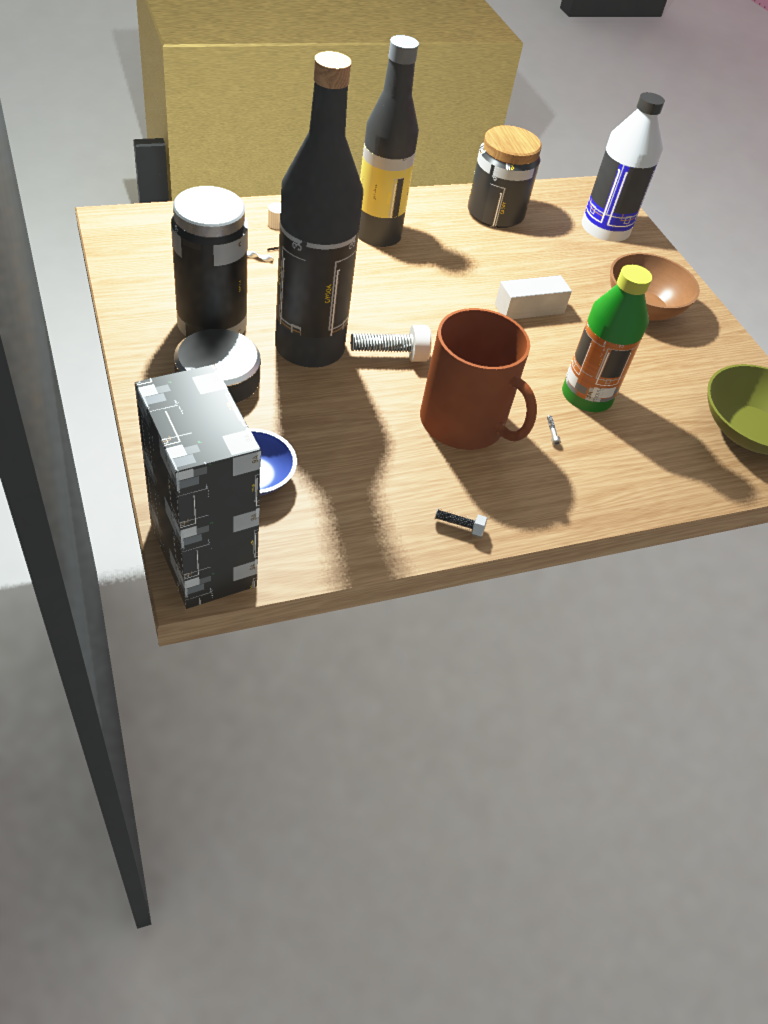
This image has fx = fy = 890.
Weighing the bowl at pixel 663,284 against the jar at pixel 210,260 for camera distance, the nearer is the jar.
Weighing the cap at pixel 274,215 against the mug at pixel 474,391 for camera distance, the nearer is the mug.
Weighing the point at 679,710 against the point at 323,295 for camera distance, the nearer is the point at 323,295.
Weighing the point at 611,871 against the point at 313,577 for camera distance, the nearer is the point at 313,577.
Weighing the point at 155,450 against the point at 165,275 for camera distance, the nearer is the point at 155,450.
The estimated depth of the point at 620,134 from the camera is 43 inches.
